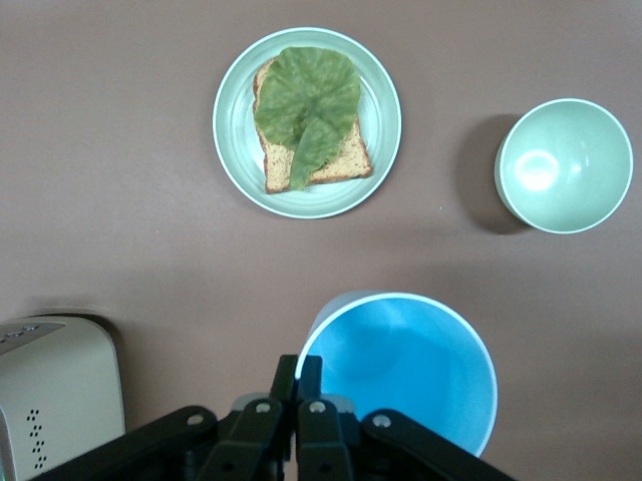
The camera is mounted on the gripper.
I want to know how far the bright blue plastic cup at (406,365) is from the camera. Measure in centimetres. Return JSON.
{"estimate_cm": 20.6}
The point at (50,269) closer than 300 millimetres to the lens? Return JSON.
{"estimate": false}
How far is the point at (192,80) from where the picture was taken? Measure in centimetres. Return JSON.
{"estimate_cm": 42.6}
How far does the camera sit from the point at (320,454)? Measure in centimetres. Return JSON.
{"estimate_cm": 8.9}
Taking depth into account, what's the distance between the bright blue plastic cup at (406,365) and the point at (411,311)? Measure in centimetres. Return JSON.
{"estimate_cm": 3.0}
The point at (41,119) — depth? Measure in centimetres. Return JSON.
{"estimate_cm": 42.7}
